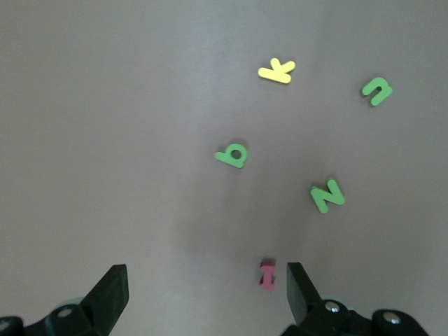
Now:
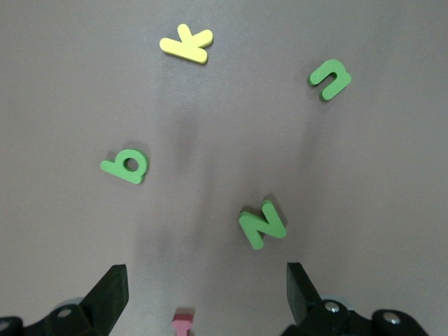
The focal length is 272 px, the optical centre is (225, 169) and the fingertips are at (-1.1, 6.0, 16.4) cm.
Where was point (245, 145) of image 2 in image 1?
[315, 139]
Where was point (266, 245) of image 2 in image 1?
[330, 210]
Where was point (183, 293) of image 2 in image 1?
[267, 246]
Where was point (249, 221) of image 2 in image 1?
[318, 192]
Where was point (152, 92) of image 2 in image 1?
[251, 104]
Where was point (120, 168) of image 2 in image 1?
[228, 157]
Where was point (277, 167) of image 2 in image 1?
[337, 154]
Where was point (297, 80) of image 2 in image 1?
[352, 92]
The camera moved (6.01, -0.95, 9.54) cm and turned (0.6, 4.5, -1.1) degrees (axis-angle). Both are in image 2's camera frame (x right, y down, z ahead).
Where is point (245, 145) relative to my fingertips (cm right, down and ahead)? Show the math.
Match in image 1: (315, 139)
Lens distortion: small
With the camera's turn undone = (315, 139) rotated by (-0.6, -4.5, 1.1) degrees = (292, 144)
Shift in x = 292 - 245 = 47 px
Pixels from centre = 292 - 225 = 67 px
Depth = (focal length × move right - pixels from centre × move ahead) / shift = (272 × 6.01 - 67 × 9.54) / 47 = (1634.72 - 639.18) / 47 = 995.54 / 47 = 21.2 cm
Right of the camera = (x - centre x) × depth / focal length = (245 - 225) × 21.2 / 272 = 1.6 cm
Down from the camera = (y - centre y) × depth / focal length = (145 - 169) × 21.2 / 272 = -1.9 cm
From the fingertips = (right, down, depth) - fingertips = (1.6, -1.9, 21.2) - (-1.1, 6.0, 16.4) = (2.7, -7.9, 4.8) cm
Would the fingertips close on that exact spot? no
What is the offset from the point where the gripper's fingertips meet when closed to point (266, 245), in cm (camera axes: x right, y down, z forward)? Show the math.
Match in image 1: (330, 210)
Lens distortion: small
With the camera's turn undone = (330, 210) rotated by (-0.6, -4.5, 1.1) degrees = (305, 214)
Shift in x = 305 - 266 = 39 px
Pixels from centre = 305 - 225 = 80 px
Depth = (focal length × move right - pixels from centre × move ahead) / shift = (272 × 6.01 - 80 × 9.54) / 39 = (1634.72 - 763.2) / 39 = 871.52 / 39 = 22.3 cm
Right of the camera = (x - centre x) × depth / focal length = (266 - 225) × 22.3 / 272 = 3.4 cm
Down from the camera = (y - centre y) × depth / focal length = (245 - 169) × 22.3 / 272 = 6.2 cm
From the fingertips = (right, down, depth) - fingertips = (3.4, 6.2, 22.3) - (-1.1, 6.0, 16.4) = (4.5, 0.2, 5.9) cm
Would the fingertips close on that exact spot? no
